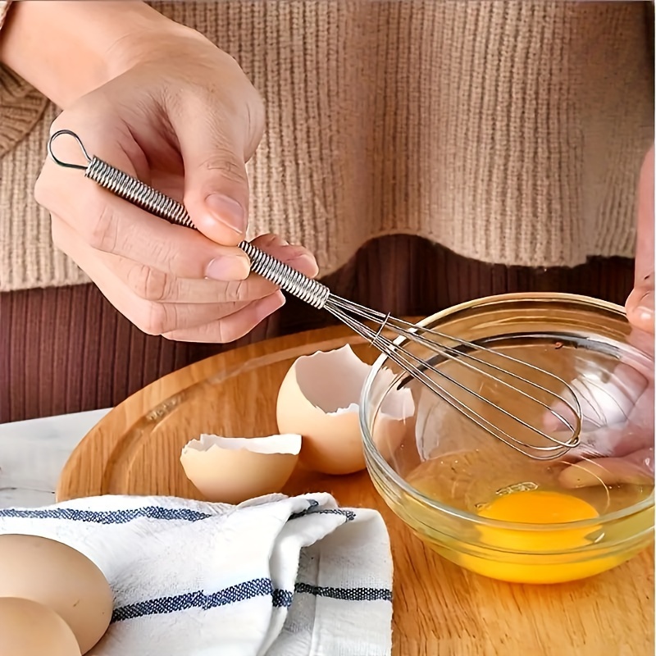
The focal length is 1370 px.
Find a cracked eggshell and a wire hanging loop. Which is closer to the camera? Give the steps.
Cracked eggshell: at (336, 412), depth ≈ 50.4 cm
Wire hanging loop: at (79, 143), depth ≈ 42.1 cm
Compare the depths: 42.1 < 50.4
Closer to the camera: wire hanging loop
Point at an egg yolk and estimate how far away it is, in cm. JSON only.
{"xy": [535, 540], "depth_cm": 42.4}
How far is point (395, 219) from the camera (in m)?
0.609
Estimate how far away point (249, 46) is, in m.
0.550
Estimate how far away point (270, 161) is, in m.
0.570
